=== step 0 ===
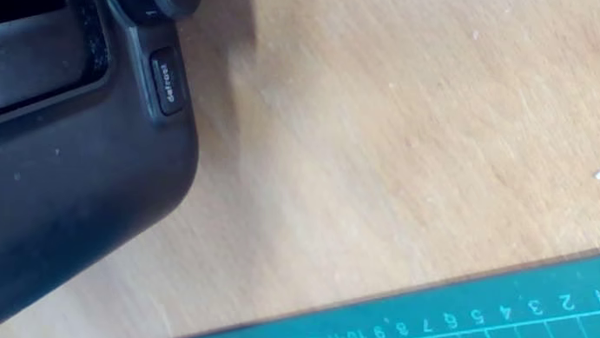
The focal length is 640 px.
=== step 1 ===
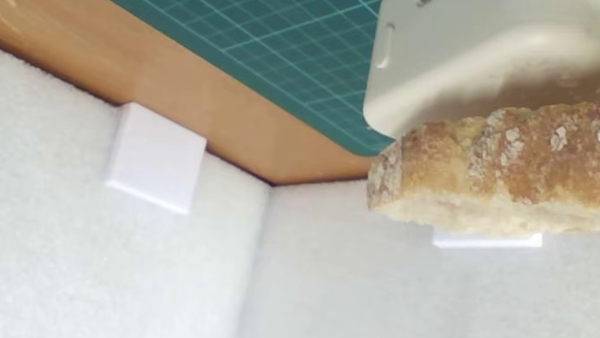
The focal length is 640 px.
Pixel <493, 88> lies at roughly 23 cm from the camera.
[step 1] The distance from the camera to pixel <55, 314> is 42 cm.
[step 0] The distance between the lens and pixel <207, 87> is 34 cm.
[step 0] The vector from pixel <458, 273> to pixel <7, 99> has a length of 21 cm.
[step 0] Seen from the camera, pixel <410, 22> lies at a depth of 28 cm.
